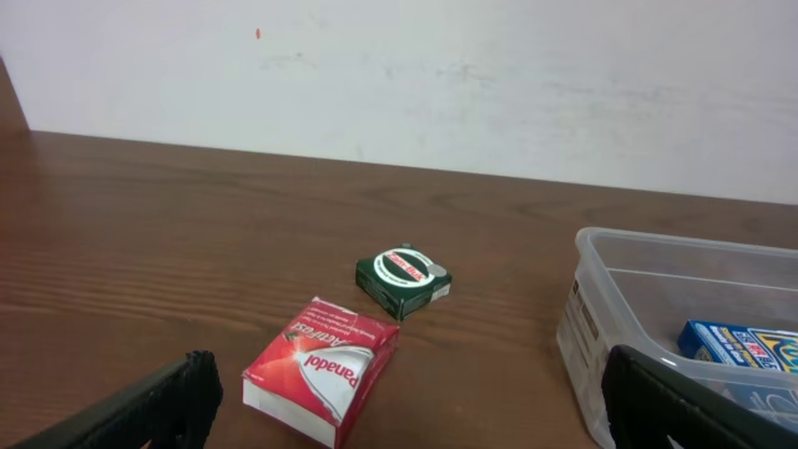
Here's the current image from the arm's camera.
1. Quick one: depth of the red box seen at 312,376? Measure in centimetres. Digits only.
24.6
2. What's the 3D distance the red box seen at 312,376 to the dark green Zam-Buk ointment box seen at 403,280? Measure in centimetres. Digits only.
12.4
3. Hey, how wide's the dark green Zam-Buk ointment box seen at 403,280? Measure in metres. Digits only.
0.061
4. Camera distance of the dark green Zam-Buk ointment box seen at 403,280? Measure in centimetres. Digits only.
34.7
